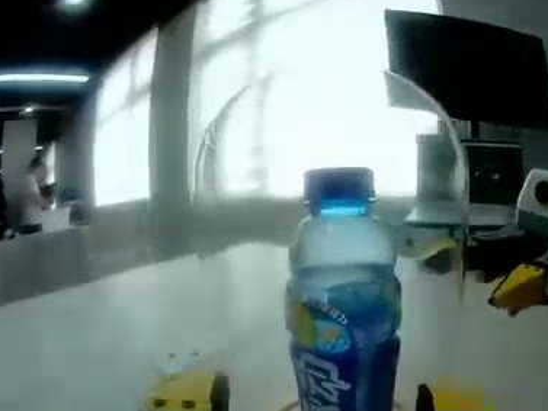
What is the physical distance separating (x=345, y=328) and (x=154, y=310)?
1.753ft

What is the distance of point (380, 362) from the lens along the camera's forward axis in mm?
149

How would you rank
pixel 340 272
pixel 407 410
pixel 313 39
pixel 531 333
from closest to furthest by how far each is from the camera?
1. pixel 340 272
2. pixel 407 410
3. pixel 531 333
4. pixel 313 39

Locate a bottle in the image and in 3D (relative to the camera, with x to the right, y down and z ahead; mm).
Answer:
(346, 326), at (36, 61, 145)

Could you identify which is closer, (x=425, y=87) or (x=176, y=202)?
(x=425, y=87)

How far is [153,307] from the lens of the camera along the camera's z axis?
1.948ft

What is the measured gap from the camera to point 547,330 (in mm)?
297

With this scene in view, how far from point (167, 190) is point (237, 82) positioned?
3.445 ft

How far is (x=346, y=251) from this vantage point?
14.7cm

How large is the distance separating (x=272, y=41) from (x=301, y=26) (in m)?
0.214

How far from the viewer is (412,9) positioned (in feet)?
3.921

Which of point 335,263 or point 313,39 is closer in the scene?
point 335,263

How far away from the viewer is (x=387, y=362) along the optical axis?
0.152 metres

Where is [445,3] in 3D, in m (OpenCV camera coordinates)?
(0.745, -1.022, 1.074)

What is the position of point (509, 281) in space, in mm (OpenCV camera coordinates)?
(153, 46, 153)

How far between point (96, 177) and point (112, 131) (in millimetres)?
712

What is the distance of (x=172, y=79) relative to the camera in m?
2.395

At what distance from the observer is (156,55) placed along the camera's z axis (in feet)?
8.485
